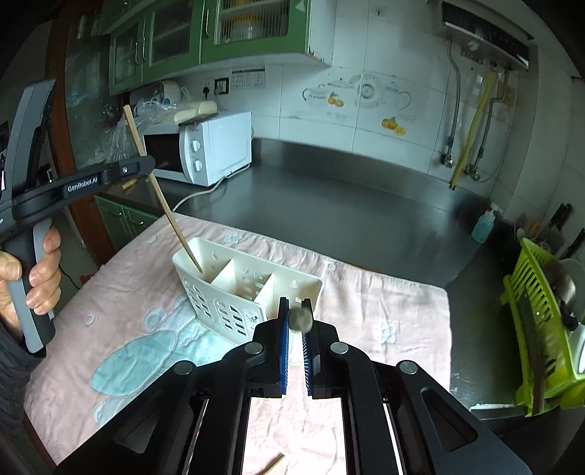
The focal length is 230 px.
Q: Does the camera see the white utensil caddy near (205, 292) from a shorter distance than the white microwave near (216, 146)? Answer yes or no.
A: Yes.
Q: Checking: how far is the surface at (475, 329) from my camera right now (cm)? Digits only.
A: 36.8
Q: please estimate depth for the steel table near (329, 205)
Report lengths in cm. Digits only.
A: 72.3
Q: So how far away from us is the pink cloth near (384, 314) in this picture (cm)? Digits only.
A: 39.0
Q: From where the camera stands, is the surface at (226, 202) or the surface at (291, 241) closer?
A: surface at (291, 241)
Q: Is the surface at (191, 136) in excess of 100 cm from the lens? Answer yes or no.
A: No.
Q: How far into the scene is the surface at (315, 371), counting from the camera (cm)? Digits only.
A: 7.1
